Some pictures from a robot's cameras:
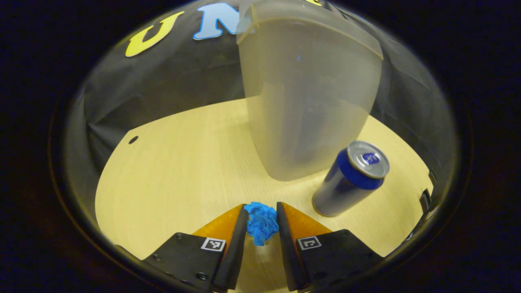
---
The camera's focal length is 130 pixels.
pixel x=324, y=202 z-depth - 141 mm
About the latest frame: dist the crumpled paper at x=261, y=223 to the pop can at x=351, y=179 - 99 mm
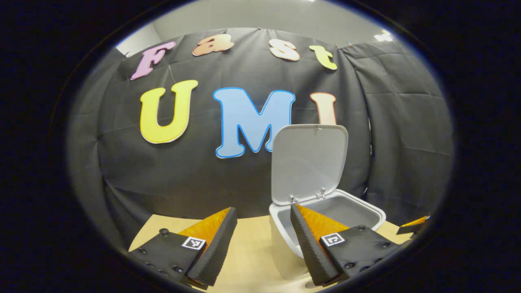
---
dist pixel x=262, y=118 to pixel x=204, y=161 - 343 mm
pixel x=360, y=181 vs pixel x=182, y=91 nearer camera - pixel x=182, y=91
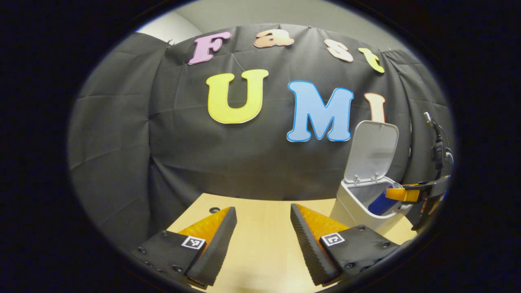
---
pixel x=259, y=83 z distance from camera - 596 mm
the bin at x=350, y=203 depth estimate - 246 mm
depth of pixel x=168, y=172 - 746 mm
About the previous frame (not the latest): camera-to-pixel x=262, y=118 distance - 580 mm
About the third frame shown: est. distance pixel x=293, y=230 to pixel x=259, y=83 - 823 mm
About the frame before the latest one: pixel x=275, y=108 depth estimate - 589 mm
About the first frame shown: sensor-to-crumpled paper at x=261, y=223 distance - 113 mm
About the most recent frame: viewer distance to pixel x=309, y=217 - 102 mm
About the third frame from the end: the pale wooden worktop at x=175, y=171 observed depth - 235 mm
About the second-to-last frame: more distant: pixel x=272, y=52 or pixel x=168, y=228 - pixel x=272, y=52
